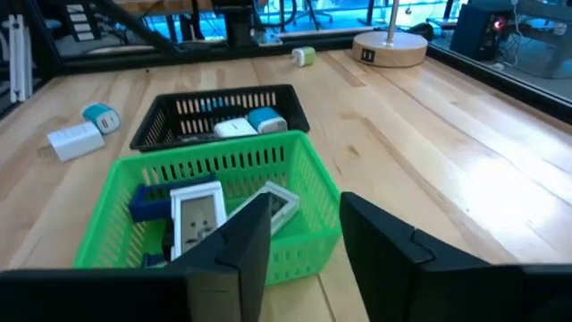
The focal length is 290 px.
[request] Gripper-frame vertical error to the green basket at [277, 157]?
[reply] down: 1.3 inches
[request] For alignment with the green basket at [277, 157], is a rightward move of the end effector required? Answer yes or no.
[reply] no
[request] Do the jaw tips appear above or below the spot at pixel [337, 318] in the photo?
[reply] above
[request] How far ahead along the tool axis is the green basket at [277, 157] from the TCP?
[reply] approx. 5.6 inches
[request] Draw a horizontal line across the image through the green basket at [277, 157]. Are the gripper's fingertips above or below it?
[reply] below
